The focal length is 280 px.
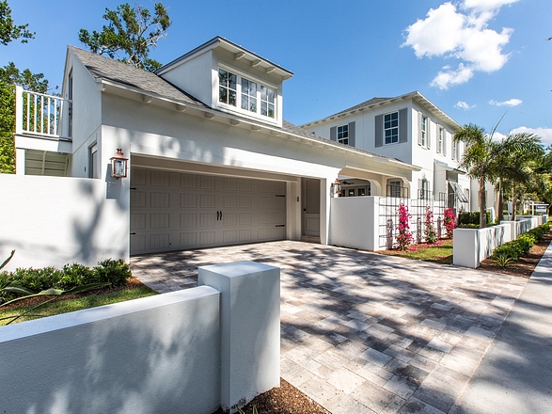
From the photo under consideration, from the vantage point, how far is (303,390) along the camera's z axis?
2483mm

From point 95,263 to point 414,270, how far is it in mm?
7584

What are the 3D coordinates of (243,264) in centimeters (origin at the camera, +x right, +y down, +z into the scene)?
(-29, 52, 250)

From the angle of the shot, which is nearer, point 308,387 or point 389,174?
point 308,387

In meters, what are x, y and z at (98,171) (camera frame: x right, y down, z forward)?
(-3.91, -0.78, 6.27)

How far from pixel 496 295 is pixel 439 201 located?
31.7 feet

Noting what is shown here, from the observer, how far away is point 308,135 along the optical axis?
36.4 ft

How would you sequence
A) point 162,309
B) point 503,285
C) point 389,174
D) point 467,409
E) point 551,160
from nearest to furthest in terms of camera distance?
point 162,309
point 467,409
point 503,285
point 389,174
point 551,160

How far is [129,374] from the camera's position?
1.77 meters

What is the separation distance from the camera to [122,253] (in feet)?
21.4

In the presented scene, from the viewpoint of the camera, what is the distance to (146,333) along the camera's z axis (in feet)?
5.99

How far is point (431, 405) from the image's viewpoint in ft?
7.52

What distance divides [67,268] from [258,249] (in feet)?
18.8

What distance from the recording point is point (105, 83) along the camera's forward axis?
5.89 m

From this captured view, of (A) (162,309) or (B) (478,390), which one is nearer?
(A) (162,309)

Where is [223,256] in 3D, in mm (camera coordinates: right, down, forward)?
(-1613, 1520, 8627)

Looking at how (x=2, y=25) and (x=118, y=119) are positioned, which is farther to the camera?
(x=2, y=25)

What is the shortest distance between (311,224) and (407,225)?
4064 mm

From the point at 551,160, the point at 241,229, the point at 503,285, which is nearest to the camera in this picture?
the point at 503,285

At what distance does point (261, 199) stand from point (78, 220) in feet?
23.5

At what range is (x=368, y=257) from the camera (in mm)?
8833

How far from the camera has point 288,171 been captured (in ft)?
32.7

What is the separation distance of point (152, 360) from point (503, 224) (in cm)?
1379
